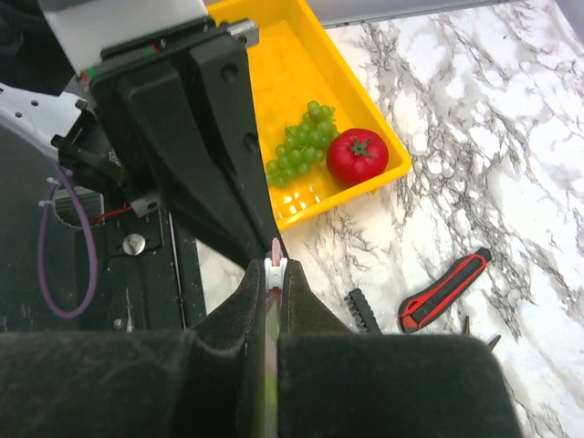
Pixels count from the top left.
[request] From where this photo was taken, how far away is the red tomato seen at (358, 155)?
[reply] roughly 17.9 inches
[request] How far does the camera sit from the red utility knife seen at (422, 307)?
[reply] roughly 17.4 inches
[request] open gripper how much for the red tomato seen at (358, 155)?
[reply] roughly 3.1 inches
